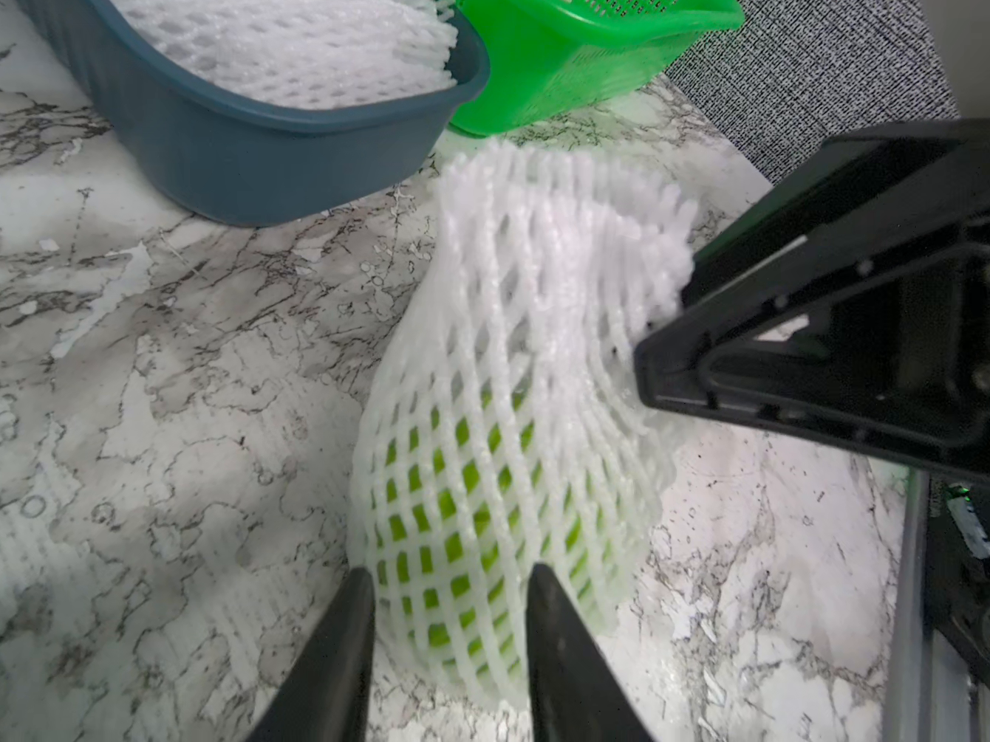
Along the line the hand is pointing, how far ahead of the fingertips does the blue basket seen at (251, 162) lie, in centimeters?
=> The blue basket seen at (251, 162): 10.4 cm.
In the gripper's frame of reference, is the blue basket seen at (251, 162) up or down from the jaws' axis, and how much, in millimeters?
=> The up/down offset of the blue basket seen at (251, 162) from the tool axis, in the gripper frame, is 54 mm up.
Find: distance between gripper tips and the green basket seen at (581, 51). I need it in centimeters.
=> Around 24.1 cm, I'd say.
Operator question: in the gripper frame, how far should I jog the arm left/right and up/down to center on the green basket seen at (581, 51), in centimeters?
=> It's 7.0 cm to the right and 8.3 cm up in the gripper's frame.
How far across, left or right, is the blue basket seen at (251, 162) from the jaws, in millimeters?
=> Should be 63 mm to the left.
